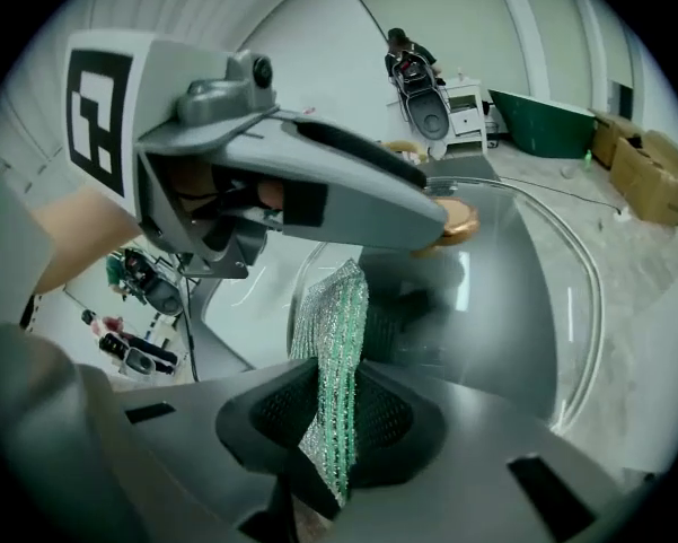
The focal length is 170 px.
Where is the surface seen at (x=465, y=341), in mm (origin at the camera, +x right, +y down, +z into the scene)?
(106, 58, 118)

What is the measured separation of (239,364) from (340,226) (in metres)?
0.27

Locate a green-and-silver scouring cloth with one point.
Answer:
(334, 352)

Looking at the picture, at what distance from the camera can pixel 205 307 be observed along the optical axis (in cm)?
40.7

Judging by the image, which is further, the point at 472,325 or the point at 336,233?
the point at 472,325

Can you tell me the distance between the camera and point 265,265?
0.48 metres

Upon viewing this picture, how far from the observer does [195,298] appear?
0.48 metres

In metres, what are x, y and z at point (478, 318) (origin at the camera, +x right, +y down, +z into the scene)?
(0.122, 0.041, 0.121)

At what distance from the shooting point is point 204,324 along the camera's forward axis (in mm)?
354

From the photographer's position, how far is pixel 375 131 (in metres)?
2.06

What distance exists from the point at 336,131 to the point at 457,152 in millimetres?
2417

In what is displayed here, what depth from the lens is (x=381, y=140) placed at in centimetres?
214.9

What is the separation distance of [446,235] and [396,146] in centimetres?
76.0

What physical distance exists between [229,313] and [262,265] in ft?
0.56

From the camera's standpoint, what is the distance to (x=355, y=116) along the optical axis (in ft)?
6.42

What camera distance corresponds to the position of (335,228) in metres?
0.10
